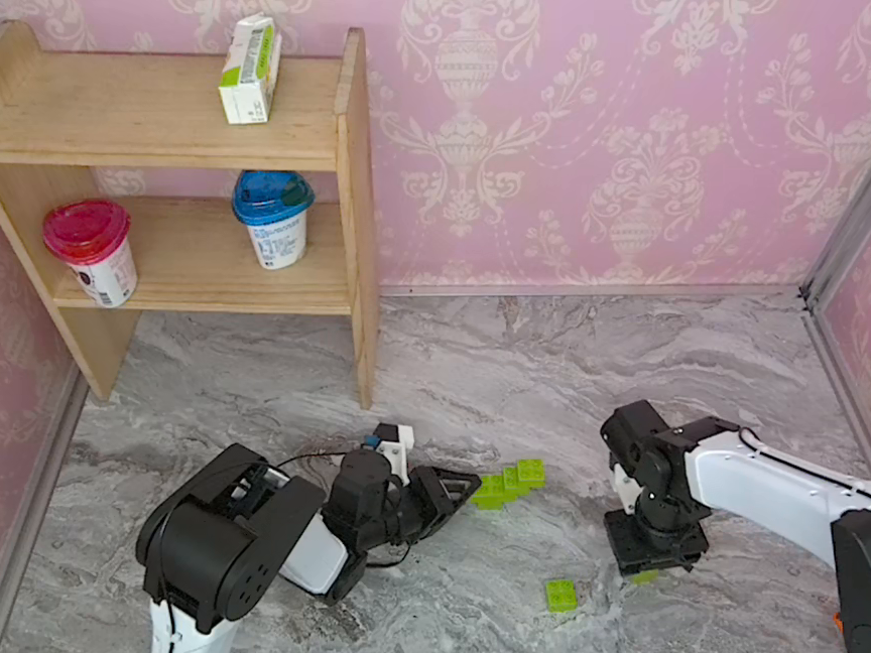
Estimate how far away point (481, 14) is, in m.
0.907
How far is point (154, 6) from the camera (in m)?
0.905
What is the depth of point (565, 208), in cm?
113.3
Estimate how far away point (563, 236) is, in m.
1.184
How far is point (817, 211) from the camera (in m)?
1.148
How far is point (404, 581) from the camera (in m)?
0.920
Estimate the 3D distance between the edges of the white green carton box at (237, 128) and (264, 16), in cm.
15.1
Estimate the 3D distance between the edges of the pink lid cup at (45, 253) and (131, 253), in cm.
9.0
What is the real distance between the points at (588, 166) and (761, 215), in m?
0.293
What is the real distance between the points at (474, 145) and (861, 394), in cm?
70.6
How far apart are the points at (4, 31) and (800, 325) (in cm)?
116.5
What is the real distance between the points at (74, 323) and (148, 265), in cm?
12.0
